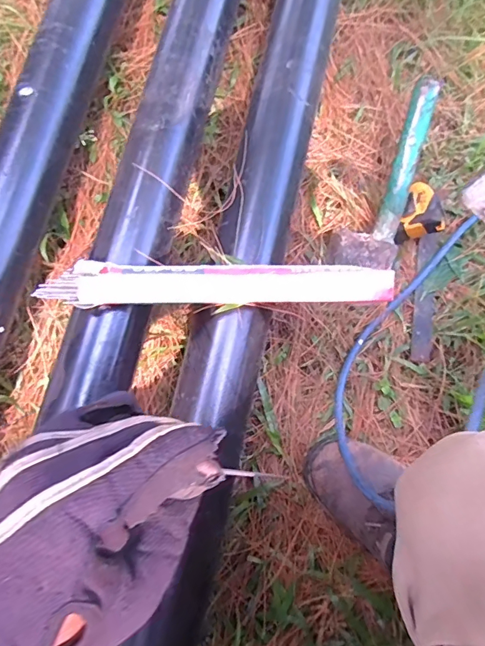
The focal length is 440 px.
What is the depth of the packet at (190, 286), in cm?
46.0
